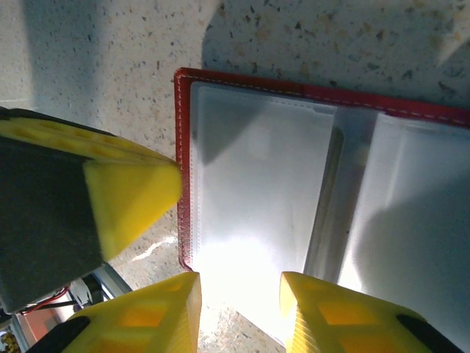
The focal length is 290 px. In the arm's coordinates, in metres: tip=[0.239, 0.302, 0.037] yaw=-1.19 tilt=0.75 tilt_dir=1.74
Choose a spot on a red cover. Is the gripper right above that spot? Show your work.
Red cover: at (402, 108)
Where the gripper would land: (286, 251)
Gap right in the image ~ 0.033 m
Gap up in the image ~ 0.055 m
Image right, in the arm's axes = (cos(yaw), sin(yaw)) = (cos(-1.19), sin(-1.19)) = (0.372, -0.928)
Image up, in the arm's axes = (-sin(yaw), cos(yaw)) = (0.928, 0.372)
Move = gap right * image right + gap up * image up = 0.033 * (0.372, -0.928) + 0.055 * (0.928, 0.372) = (0.063, -0.010) m
Target = tip + move = (0.239, 0.302) + (0.063, -0.010) = (0.302, 0.292) m
Distance to move = sqrt(0.063**2 + (-0.010)**2) = 0.064 m
Lined up (within 0.02 m)? 0.064 >= 0.02, so no
